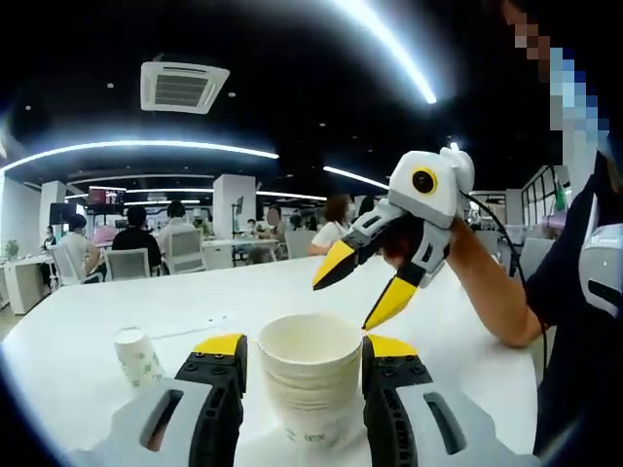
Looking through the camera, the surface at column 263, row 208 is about 5336 mm away.
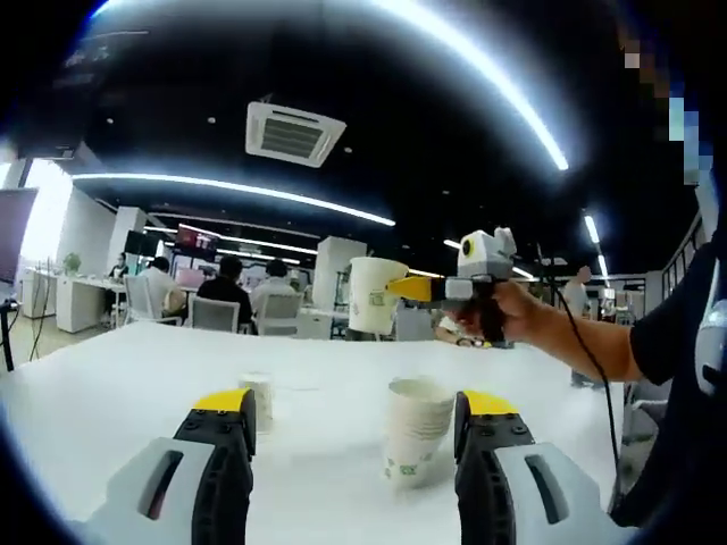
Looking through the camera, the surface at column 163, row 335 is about 647 mm away.
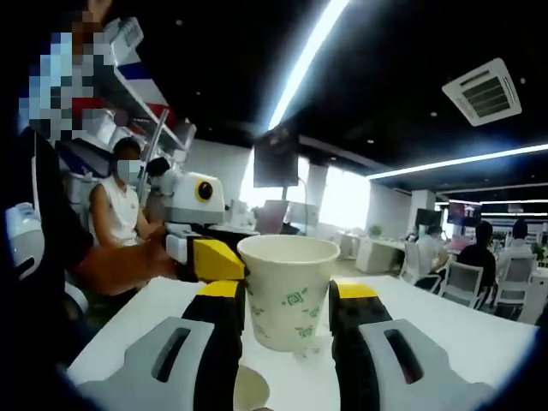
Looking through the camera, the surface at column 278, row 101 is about 2527 mm away.
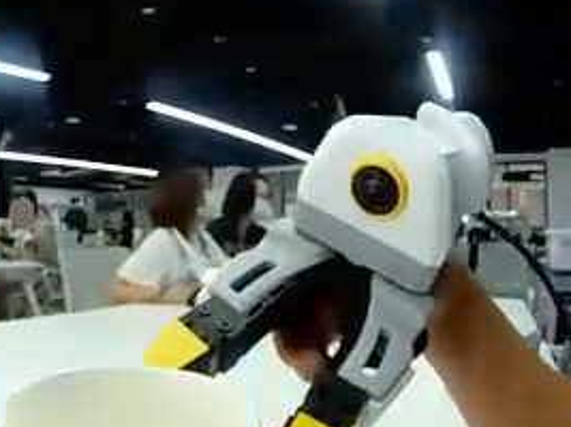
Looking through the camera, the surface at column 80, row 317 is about 1068 mm away.
